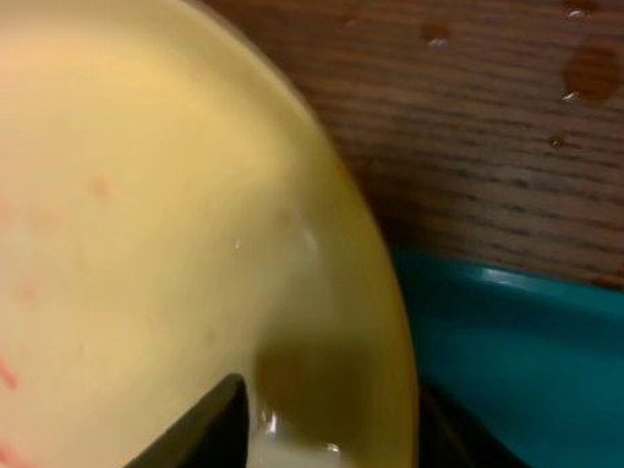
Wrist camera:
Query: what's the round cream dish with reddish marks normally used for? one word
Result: Serving
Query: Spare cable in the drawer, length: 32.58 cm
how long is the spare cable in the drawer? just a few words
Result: 32.58 cm
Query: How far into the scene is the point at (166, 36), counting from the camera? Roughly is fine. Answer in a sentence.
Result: From the lens, the point at (166, 36) is about 10 centimetres away.
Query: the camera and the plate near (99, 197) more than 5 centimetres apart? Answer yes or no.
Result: yes
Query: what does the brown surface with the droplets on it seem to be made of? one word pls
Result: Wood
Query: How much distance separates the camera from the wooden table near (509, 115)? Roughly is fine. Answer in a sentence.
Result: The wooden table near (509, 115) has a depth from the camera of 11 centimetres.
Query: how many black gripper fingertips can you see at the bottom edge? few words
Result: Two fingertips
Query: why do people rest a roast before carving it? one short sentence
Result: Resting helps the meat hold on to its juices when it's cut.
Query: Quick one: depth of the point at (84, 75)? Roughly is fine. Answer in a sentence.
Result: The camera is separated from the point at (84, 75) by 10 centimetres.
